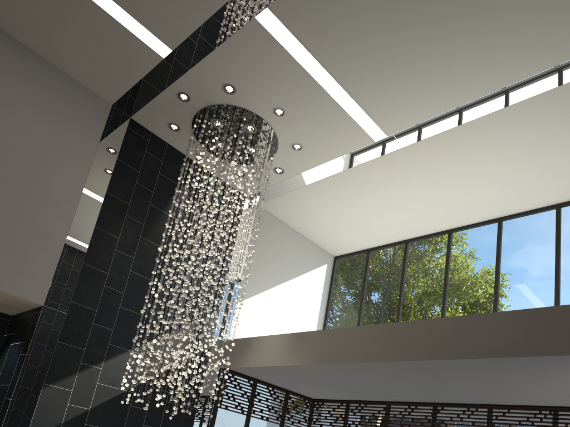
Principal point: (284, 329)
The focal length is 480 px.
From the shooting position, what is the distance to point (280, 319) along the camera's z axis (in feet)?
29.7

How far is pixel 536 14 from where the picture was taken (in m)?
4.64

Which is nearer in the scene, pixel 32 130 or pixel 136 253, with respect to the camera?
pixel 32 130

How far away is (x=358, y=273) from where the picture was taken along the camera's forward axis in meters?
9.75

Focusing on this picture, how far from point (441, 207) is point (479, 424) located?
355 centimetres

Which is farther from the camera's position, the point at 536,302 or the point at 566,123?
the point at 536,302

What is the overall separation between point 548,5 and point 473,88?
111 cm

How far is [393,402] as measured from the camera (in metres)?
8.15

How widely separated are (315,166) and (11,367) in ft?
17.0

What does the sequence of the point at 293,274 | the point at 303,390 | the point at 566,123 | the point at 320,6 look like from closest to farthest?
1. the point at 320,6
2. the point at 566,123
3. the point at 303,390
4. the point at 293,274

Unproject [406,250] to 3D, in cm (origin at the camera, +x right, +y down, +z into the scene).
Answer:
(229, -148, 907)

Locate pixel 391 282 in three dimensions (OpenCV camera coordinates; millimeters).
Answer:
(2020, -882, 9096)

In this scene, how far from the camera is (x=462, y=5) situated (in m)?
4.68

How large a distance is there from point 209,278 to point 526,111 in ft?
14.2

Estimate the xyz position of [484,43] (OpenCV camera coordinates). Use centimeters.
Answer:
(209, -299, 502)

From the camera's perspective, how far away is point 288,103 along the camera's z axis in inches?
249

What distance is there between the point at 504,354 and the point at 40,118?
249 inches

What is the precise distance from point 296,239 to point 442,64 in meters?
4.62

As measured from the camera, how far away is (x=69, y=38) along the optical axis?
234 inches

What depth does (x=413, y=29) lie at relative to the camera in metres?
5.00

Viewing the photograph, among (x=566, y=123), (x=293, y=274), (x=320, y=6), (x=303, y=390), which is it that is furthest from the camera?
(x=293, y=274)

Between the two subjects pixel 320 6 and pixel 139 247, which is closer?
pixel 320 6

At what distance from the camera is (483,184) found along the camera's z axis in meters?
7.21
